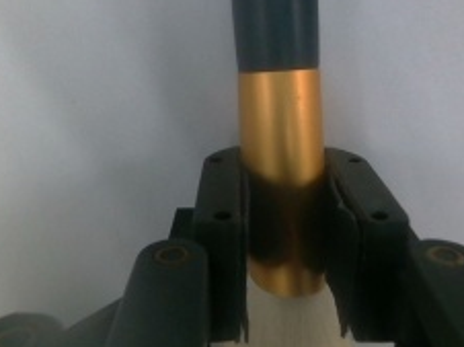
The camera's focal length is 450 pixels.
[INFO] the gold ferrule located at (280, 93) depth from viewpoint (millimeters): 74
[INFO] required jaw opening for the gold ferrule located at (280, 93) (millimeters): 13
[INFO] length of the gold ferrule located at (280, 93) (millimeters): 38
